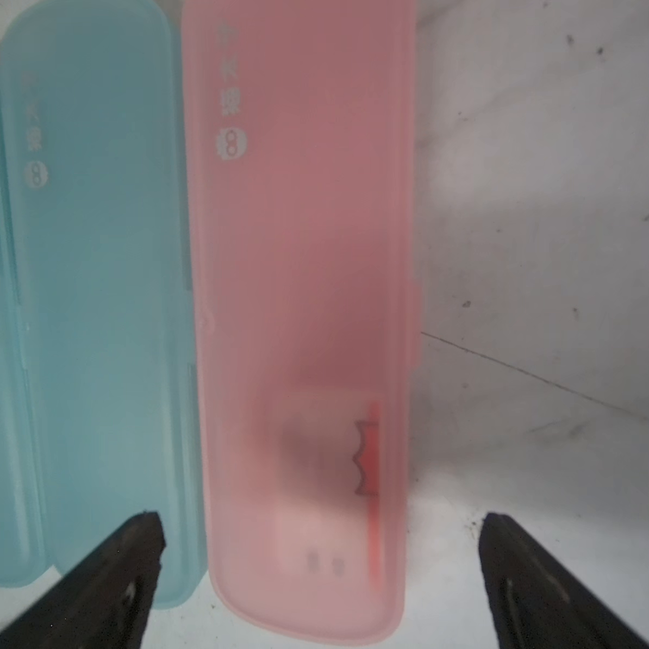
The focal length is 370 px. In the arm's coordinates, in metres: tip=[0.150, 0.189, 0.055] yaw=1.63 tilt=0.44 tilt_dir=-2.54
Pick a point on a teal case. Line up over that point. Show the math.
Teal case: at (95, 282)
Going straight down, the gripper lands at: (347, 478)
Error right in the picture ≈ -0.101 m
Error up in the picture ≈ 0.061 m
Picture right, in the arm's axes = (cos(yaw), sin(yaw)) = (cos(1.63), sin(1.63)) = (-0.059, 0.998)
Picture up, in the arm's axes = (-sin(yaw), cos(yaw)) = (-0.998, -0.059)
Move = error right × picture right + error up × picture up = -0.101 × (-0.059, 0.998) + 0.061 × (-0.998, -0.059) = (-0.055, -0.104) m
Goal = tip + move = (0.150, 0.189) + (-0.055, -0.104) = (0.095, 0.085) m
Length of the move = √((-0.055)² + (-0.104)²) = 0.118 m
Lined up already (within 0.02 m)? 0.118 ≥ 0.02, so no
